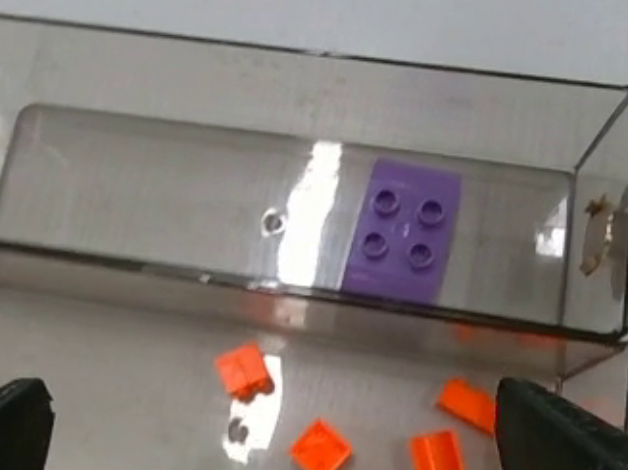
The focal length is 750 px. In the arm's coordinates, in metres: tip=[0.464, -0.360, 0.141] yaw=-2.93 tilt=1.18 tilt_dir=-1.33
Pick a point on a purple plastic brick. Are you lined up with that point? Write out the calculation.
Purple plastic brick: at (408, 221)
Spot straight below the gripper: (306, 450)
Error right in the image ≈ 0.037 m
Error up in the image ≈ 0.077 m
Image right, in the arm's axes = (cos(yaw), sin(yaw)) = (cos(-2.93), sin(-2.93)) = (-0.978, -0.210)
Image up, in the arm's axes = (-sin(yaw), cos(yaw)) = (0.210, -0.978)
Move = error right × image right + error up × image up = 0.037 × (-0.978, -0.210) + 0.077 × (0.210, -0.978) = (-0.020, -0.083) m
Target = tip + move = (0.464, -0.360) + (-0.020, -0.083) = (0.444, -0.443) m
Distance to move = √((-0.020)² + (-0.083)²) = 0.085 m
Lined up (within 0.02 m)? 0.085 ≥ 0.02, so no
